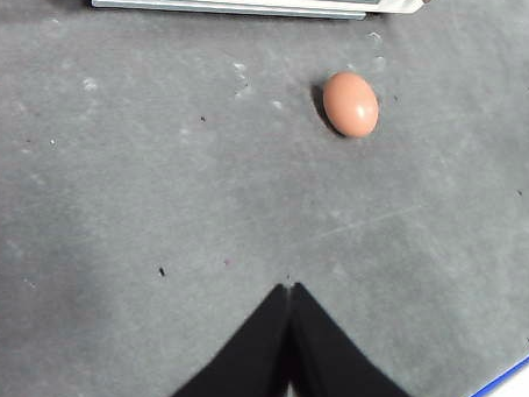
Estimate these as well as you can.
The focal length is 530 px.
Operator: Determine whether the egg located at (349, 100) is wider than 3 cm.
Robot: Yes.
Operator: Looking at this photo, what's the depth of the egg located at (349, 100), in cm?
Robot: 43.4 cm.
